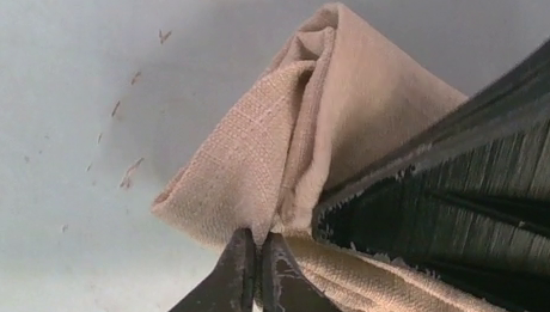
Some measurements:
- depth to the surface at column 323, row 258: 0.146 m
- farther object (the surface at column 452, row 210 | the surface at column 54, row 182): the surface at column 54, row 182
- distance from camera to the surface at column 206, row 215: 0.141 m
- the surface at column 215, row 80 z-depth: 0.163 m
- real distance the surface at column 206, row 215 to the surface at column 452, row 210: 0.064 m
- depth of the surface at column 291, row 291: 0.097 m
- estimated depth of the surface at column 280, row 164: 0.138 m
- real distance the surface at column 291, row 291 to the surface at column 323, row 258: 0.051 m
